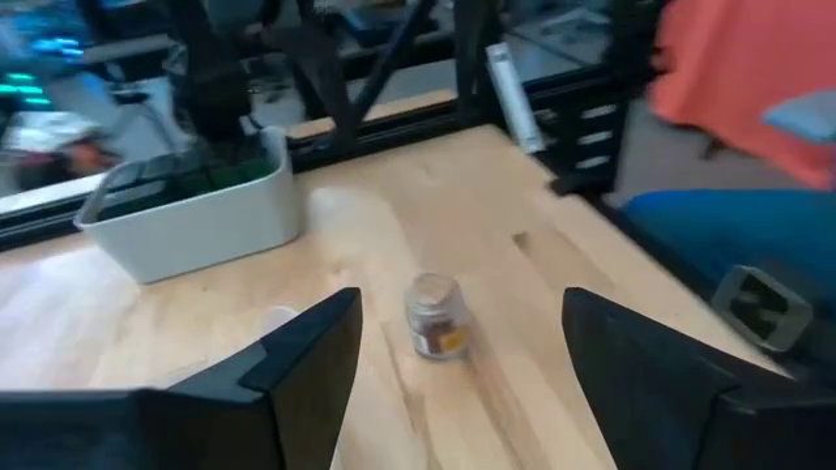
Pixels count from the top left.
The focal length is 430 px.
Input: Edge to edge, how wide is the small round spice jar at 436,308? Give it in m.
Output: It measures about 0.042 meters.
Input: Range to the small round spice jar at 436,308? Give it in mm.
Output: The depth is 280 millimeters.
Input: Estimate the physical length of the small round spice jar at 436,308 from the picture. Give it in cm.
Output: Best guess, 5.9 centimeters.
